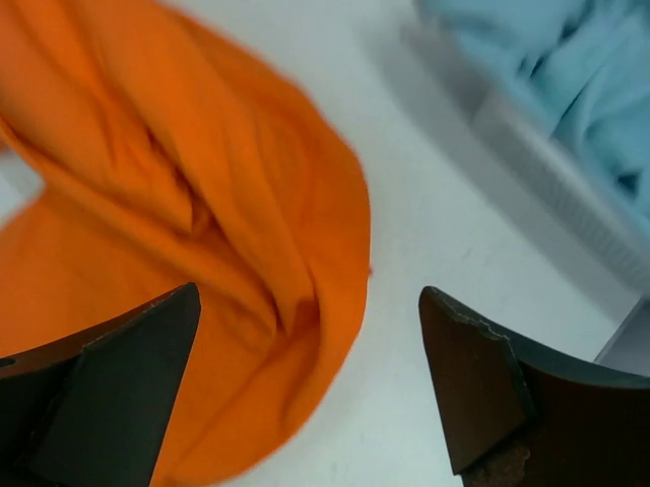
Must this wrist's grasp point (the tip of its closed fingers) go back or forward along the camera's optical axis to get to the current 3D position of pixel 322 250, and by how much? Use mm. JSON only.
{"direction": "forward", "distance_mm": 176}

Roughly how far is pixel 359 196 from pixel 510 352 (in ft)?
0.850

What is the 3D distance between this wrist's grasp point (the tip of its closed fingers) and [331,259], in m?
0.176

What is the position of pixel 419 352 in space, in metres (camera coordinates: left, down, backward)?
(-0.090, 0.098, -0.377)

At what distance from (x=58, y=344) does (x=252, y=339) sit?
25.3 centimetres

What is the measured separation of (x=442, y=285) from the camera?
0.380m

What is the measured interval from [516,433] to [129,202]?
1.002 feet

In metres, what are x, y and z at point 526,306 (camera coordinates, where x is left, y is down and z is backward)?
(-0.202, 0.057, -0.396)

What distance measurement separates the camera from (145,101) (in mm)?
291

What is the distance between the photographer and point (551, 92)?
0.290 meters

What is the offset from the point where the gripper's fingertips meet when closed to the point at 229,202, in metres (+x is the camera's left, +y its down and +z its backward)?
(0.065, -0.052, -0.146)

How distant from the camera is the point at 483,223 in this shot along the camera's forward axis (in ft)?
1.270

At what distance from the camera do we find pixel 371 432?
0.370 m

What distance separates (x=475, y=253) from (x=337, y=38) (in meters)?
0.240

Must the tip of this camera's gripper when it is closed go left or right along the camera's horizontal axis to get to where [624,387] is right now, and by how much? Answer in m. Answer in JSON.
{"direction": "right", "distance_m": 0.045}

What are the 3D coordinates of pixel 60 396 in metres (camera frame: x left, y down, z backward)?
(0.048, 0.026, -0.071)

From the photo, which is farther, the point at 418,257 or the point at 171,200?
the point at 418,257

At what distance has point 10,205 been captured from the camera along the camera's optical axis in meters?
0.318

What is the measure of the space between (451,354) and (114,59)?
1.032 feet

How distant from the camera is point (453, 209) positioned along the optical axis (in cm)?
38.2

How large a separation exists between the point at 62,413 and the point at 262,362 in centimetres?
27.1

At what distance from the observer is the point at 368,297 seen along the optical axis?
1.207 feet

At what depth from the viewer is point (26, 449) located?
6.6 centimetres
